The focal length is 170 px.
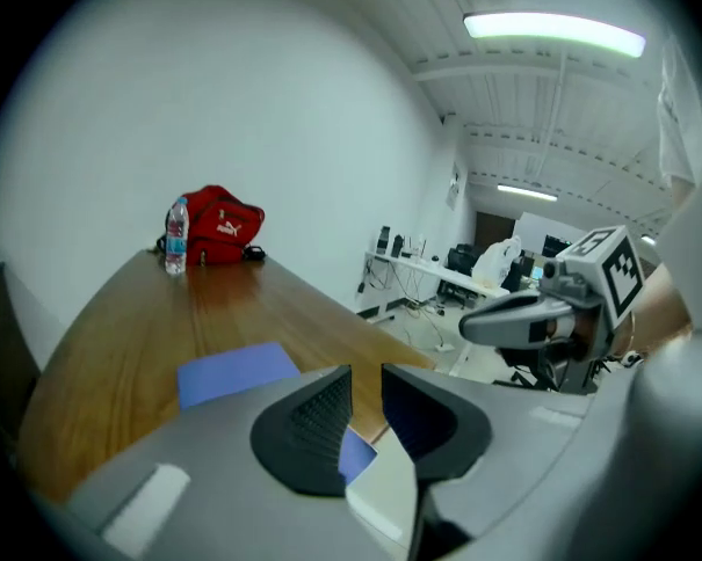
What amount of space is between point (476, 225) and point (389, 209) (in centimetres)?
446.0

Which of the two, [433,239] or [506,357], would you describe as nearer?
[506,357]

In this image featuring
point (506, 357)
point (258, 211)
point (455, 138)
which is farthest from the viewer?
point (455, 138)

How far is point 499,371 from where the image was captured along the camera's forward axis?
1.404 meters

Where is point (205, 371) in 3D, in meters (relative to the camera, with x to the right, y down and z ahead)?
(-0.180, 0.111, 0.168)

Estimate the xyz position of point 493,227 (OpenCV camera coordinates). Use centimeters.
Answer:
(412.3, -156.2, 409.4)

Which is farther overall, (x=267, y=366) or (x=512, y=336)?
(x=267, y=366)

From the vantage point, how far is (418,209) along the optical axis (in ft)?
6.536

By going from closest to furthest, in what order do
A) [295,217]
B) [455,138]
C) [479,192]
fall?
1. [295,217]
2. [455,138]
3. [479,192]

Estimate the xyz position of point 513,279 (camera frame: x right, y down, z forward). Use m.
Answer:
(2.163, -0.015, 1.812)

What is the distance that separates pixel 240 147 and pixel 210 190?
289 mm

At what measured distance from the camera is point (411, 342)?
1.750 m

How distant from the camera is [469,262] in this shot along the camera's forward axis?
2778 millimetres

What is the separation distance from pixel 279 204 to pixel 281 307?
75.6cm

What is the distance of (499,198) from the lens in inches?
131.52

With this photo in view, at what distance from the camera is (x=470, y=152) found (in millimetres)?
2305

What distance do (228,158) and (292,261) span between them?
0.676 m

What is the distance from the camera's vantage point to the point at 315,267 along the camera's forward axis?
48.45 inches

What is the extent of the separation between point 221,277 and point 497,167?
15.082ft

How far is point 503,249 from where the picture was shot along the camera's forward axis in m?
1.004

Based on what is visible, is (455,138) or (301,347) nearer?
(301,347)

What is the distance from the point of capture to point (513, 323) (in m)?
0.115

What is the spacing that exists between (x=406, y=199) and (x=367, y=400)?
1.949 metres
